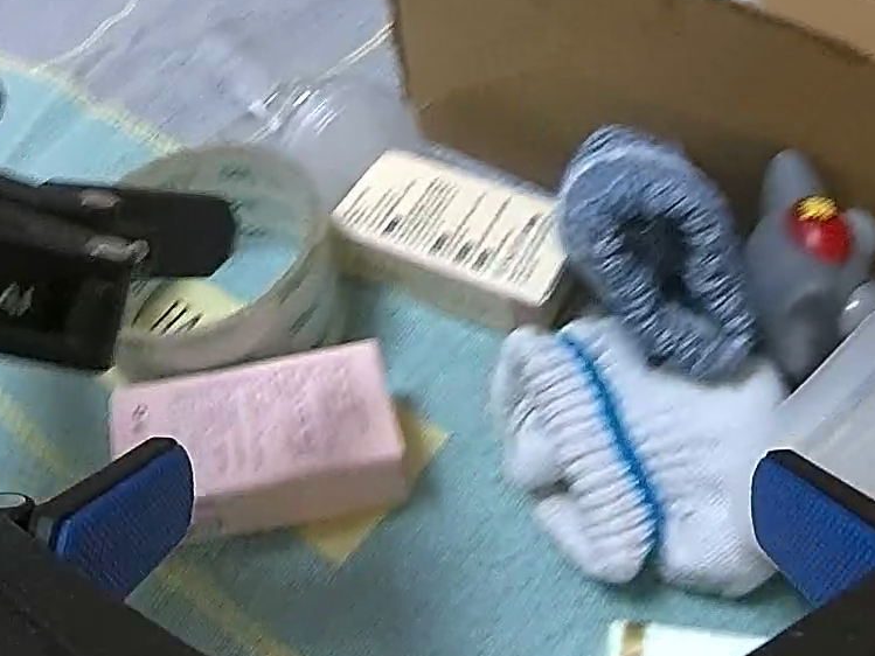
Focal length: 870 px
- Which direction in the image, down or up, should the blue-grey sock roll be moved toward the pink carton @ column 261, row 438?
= down
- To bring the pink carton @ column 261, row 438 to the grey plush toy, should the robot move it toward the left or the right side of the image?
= right
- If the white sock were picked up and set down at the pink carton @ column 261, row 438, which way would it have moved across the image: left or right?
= left
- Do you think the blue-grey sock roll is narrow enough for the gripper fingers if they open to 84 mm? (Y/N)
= Y.
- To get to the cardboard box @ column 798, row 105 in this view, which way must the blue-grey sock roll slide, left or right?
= right
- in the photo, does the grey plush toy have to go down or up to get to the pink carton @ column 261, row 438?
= down
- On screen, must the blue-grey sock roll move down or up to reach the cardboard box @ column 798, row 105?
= up
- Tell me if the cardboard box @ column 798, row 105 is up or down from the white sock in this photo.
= up
